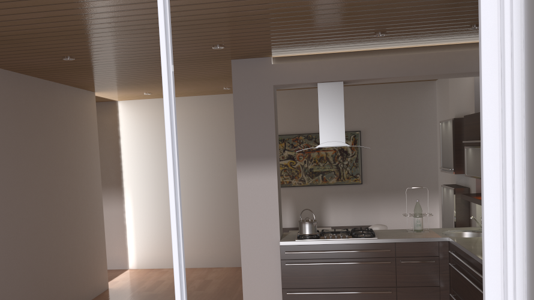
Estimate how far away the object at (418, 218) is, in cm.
538.8
